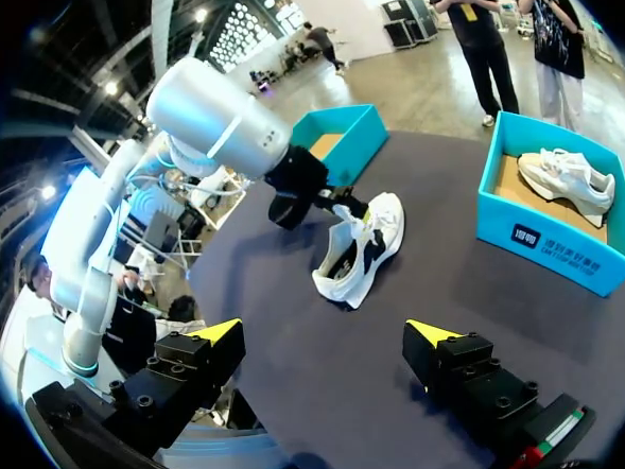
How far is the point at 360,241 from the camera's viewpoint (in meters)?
0.420

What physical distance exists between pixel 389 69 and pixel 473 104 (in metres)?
2.269

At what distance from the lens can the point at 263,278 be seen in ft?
2.210

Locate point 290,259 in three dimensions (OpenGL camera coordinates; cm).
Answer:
(-6.6, -7.3, -65.2)

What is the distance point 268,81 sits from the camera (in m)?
6.032

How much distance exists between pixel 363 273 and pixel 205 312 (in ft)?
2.145

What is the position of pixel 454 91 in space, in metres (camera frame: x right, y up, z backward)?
(1.685, 1.769, -1.889)

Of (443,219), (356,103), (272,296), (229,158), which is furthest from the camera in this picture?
(356,103)

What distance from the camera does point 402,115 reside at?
2.116 m

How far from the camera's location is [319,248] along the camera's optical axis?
61.1 cm

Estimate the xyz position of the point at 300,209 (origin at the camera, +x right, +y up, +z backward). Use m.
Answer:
(-0.017, 0.036, -0.320)

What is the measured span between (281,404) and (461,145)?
85.1 centimetres

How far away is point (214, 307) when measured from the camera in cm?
74.1

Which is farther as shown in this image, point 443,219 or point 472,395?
point 443,219

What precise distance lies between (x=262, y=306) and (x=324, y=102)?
3863 mm

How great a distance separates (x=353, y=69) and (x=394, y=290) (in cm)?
532.2

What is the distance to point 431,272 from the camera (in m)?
0.406

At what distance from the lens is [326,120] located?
85.9 centimetres

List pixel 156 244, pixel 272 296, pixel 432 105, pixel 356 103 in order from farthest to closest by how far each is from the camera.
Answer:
pixel 356 103, pixel 156 244, pixel 432 105, pixel 272 296

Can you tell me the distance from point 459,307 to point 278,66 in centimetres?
805.0

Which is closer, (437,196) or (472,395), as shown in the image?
(472,395)

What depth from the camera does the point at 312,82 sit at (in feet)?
15.309

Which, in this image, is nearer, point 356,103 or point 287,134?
point 287,134
